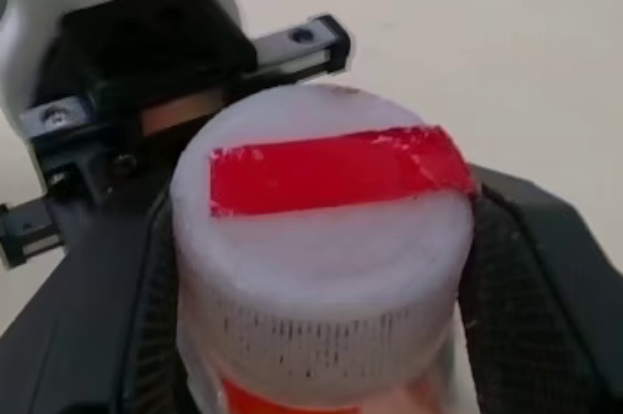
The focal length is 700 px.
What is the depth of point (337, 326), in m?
0.08
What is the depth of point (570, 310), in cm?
6.5
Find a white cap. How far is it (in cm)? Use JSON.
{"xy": [317, 308], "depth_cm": 7.6}
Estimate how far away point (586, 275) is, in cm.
6.9
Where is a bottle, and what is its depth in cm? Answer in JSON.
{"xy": [323, 202], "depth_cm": 8.4}
